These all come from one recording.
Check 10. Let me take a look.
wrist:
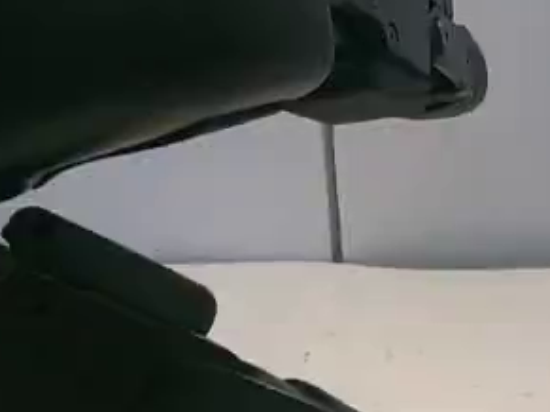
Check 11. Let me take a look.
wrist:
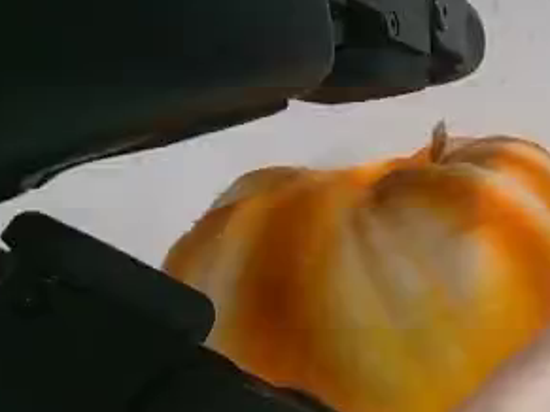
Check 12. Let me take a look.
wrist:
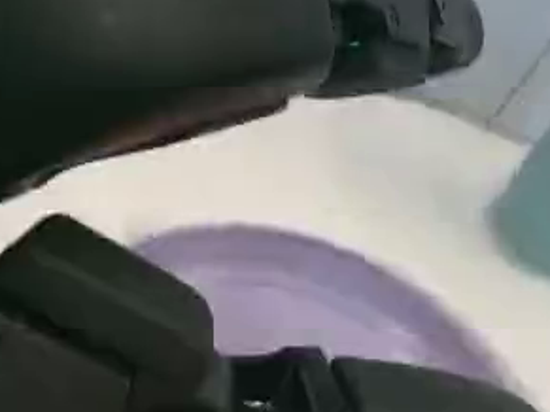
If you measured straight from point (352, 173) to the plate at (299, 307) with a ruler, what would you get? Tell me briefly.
Estimated: 15 centimeters.
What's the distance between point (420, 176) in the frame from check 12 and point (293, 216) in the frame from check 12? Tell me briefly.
Close to 12 centimeters.
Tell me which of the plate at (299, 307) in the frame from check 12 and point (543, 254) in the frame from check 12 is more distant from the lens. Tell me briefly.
I think point (543, 254) in the frame from check 12.
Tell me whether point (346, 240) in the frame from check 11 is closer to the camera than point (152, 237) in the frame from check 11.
Yes
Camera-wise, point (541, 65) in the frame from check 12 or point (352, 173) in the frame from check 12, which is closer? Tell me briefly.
Looks like point (352, 173) in the frame from check 12.
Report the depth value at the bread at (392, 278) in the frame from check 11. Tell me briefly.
That's 16 centimeters.
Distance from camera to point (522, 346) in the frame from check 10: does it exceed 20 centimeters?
Yes
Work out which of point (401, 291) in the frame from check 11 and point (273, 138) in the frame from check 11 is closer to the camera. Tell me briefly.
Point (401, 291) in the frame from check 11 is closer to the camera.
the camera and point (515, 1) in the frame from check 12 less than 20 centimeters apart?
No
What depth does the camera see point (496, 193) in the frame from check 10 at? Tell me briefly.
Maybe 58 centimeters.
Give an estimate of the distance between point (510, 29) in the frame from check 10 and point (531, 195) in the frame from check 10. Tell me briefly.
Roughly 13 centimeters.
